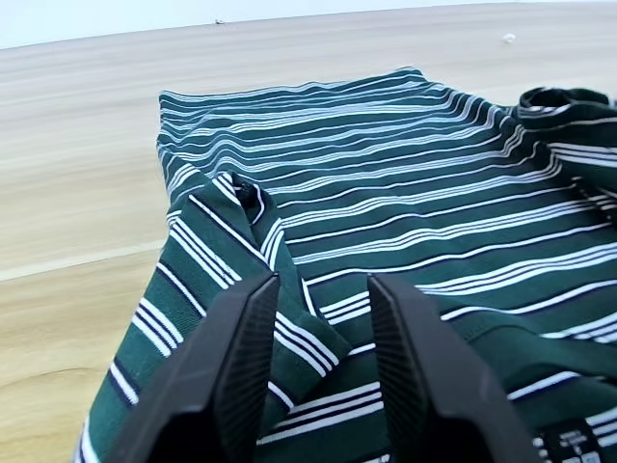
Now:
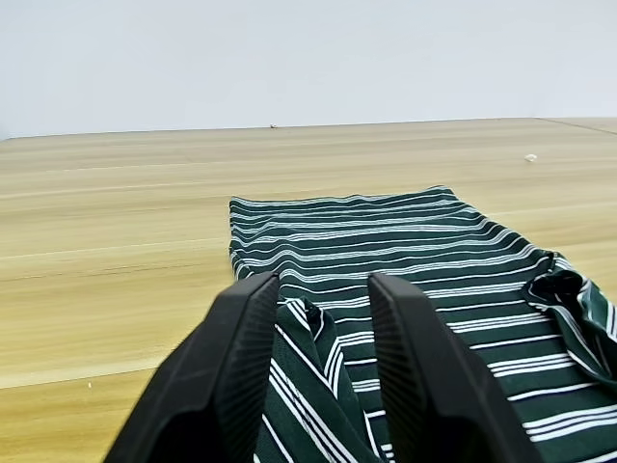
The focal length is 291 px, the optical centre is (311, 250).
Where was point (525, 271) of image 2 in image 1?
[492, 142]
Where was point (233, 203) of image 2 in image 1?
[164, 97]
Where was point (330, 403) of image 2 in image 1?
[264, 274]
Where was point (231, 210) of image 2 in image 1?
[162, 106]
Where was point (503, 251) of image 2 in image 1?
[470, 125]
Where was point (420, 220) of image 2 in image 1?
[383, 102]
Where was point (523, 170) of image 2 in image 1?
[499, 49]
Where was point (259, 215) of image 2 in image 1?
[197, 110]
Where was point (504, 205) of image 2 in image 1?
[476, 84]
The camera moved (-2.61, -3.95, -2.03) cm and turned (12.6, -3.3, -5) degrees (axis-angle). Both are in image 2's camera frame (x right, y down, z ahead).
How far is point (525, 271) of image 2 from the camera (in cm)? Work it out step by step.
In image 1: (492, 142)
Lens distortion: small
Corrected for the turn = (492, 142) rotated by (-12.6, 3.3, 5) degrees = (512, 224)
Disparity in y = 224 − 271 = -47 px
Pixels from centre = 224 − 250 = -26 px
Depth = (focal length × move down − pixels from centre × move ahead) ÷ disparity = (291 × (-3.95) − (-26) × (-2.03)) ÷ (-47) = (-1149.45 − 52.78) ÷ (-47) = -1202.23 ÷ (-47) = 25.6 cm
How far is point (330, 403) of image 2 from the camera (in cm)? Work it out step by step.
In image 1: (264, 274)
Lens distortion: small
Corrected for the turn = (264, 274) rotated by (-12.6, 3.3, 5) degrees = (275, 336)
Disparity in y = 336 − 403 = -67 px
Pixels from centre = 336 − 250 = 86 px
Depth = (focal length × move down − pixels from centre × move ahead) ÷ disparity = (291 × (-3.95) − 86 × (-2.03)) ÷ (-67) = (-1149.45 − (-174.58)) ÷ (-67) = -974.87 ÷ (-67) = 14.6 cm
